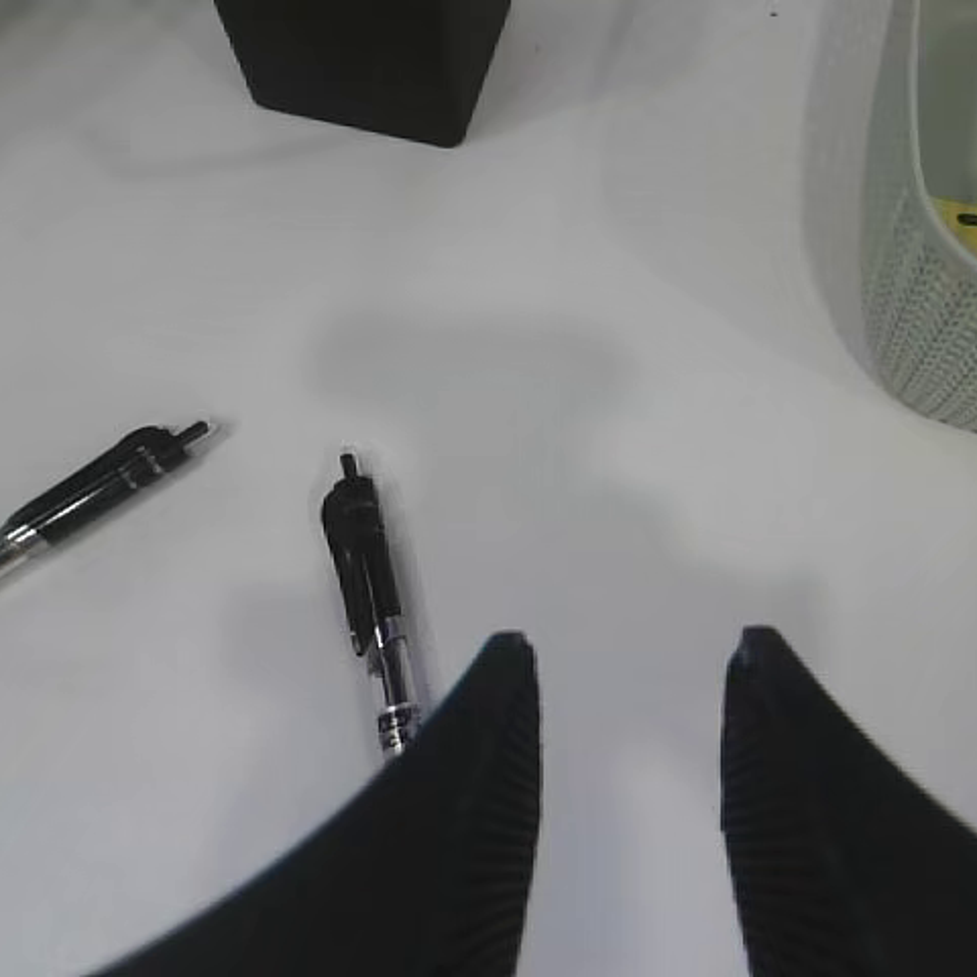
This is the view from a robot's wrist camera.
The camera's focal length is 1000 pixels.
the pen near x=365, y=581 camera distance - 272 mm
required lateral move for the pen near x=365, y=581 - Left
